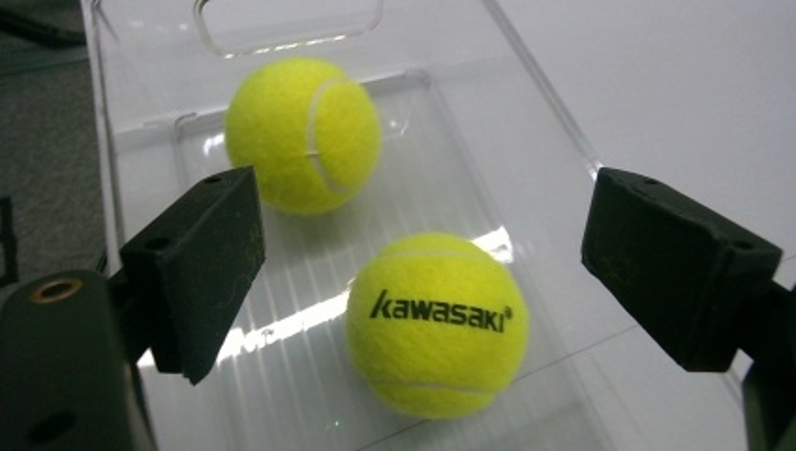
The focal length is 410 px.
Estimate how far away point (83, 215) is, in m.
0.887
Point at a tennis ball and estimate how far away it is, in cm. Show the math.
Position in the image: (438, 316)
Endpoints: (371, 262), (499, 389)
Span in the image = √((499 - 371)² + (389 - 262)²) = 180 px
Physical span ≈ 6.0 cm
Distance from the camera = focal length × physical span / span in the image = 410 × 6.0 / 180 = 13.7 cm
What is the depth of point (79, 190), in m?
0.910
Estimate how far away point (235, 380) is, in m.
0.167
